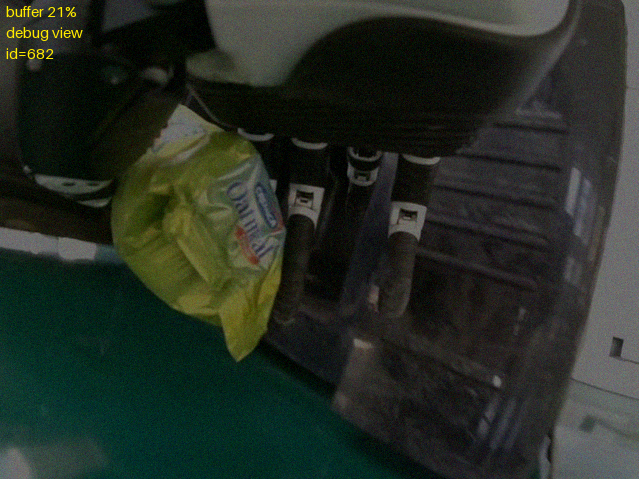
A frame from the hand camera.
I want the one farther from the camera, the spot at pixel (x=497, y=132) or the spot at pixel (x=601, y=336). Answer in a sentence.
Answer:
The spot at pixel (x=601, y=336) is the farther one.
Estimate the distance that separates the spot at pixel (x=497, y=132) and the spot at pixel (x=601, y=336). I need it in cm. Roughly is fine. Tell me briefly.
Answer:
Roughly 55 cm.
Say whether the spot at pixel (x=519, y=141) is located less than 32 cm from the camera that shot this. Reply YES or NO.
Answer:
YES
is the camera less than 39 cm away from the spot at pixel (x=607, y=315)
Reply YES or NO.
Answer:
NO
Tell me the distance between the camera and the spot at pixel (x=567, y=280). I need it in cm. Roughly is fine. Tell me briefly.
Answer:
About 14 cm.
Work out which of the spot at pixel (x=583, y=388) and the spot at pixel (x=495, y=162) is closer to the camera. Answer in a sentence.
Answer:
That's the spot at pixel (x=495, y=162).
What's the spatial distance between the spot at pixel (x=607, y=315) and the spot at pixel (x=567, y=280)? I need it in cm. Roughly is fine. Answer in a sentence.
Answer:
That's roughly 55 cm.
